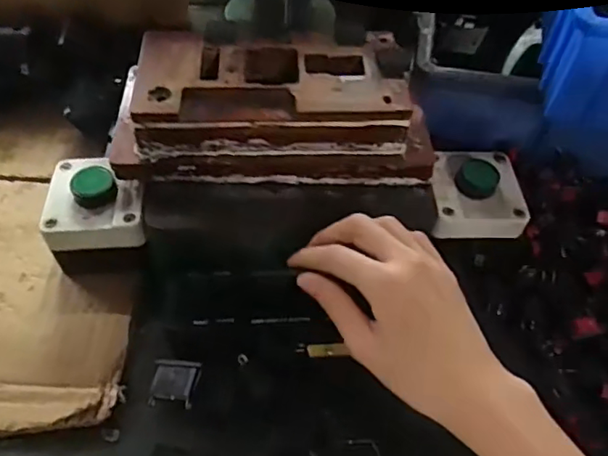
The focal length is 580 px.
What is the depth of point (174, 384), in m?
0.35
